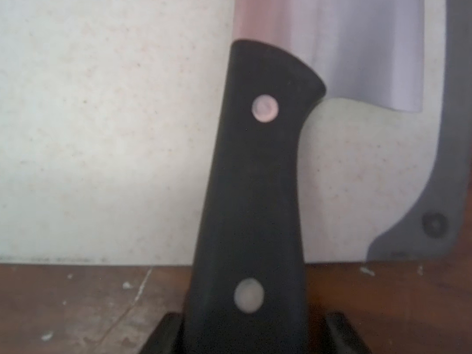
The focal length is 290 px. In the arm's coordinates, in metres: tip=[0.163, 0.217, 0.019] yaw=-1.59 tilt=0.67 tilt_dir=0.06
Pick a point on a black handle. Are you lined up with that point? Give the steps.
Black handle: pixel (258, 171)
Where the gripper would land if it went straight down: (245, 320)
Error right in the picture ≈ 0.004 m
Error up in the picture ≈ 0.044 m
Picture right, in the arm's axes = (cos(yaw), sin(yaw)) = (cos(-1.59), sin(-1.59)) = (-0.019, -1.000)
Picture up, in the arm's axes = (-sin(yaw), cos(yaw)) = (1.000, -0.019)
Move = error right × picture right + error up × picture up = 0.004 × (-0.019, -1.000) + 0.044 × (1.000, -0.019) = (0.044, -0.005) m
Goal = tip + move = (0.163, 0.217) + (0.044, -0.005) = (0.207, 0.212) m
Distance to move = √(0.044² + (-0.005)²) = 0.044 m
Lined up (within 0.02 m)? 0.044 ≥ 0.02, so no
